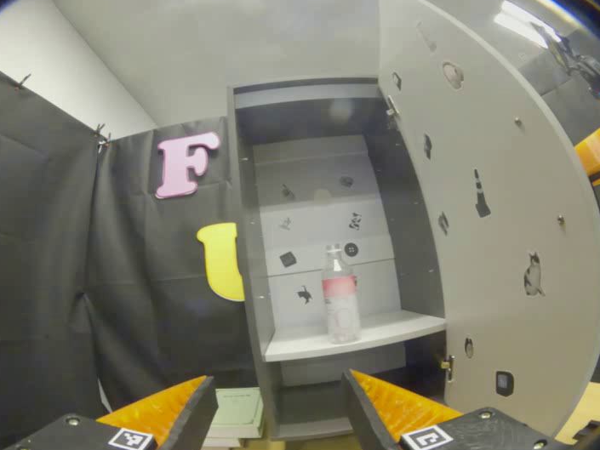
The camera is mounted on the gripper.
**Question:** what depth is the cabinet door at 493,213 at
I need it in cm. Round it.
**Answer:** 31 centimeters

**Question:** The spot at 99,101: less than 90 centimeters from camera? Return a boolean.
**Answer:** false

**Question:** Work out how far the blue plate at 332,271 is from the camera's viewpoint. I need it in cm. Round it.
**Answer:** This image doesn't seem to have a blue plate in it.

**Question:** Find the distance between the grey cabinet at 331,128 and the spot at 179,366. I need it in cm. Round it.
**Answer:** 108 centimeters

